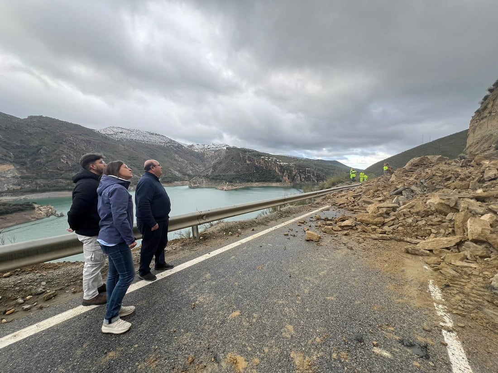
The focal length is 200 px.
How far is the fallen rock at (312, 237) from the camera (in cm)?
416.2
